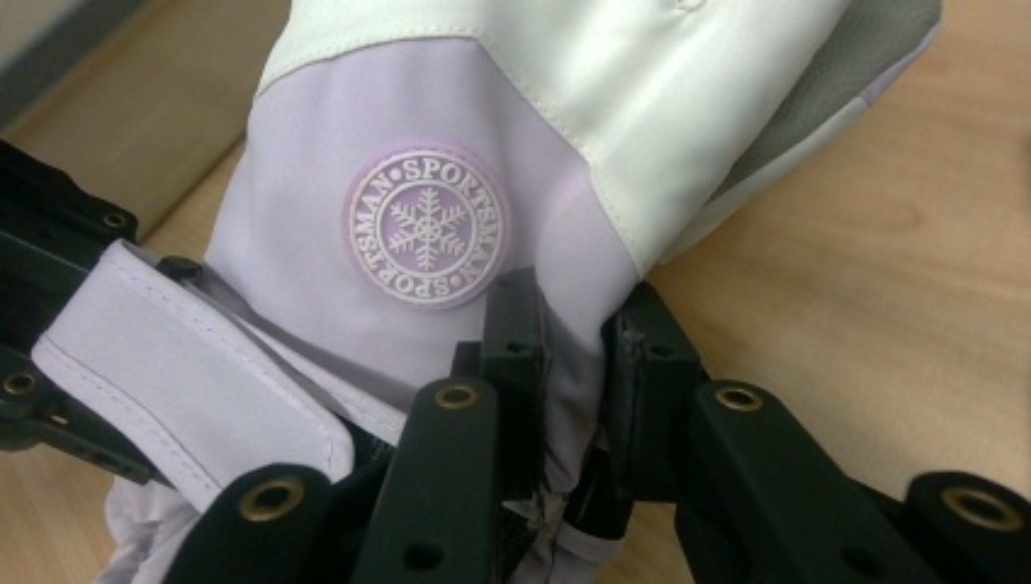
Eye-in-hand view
A gripper closing on the snowflake badge at pixel (421,227) needs an opening of about three centimetres.
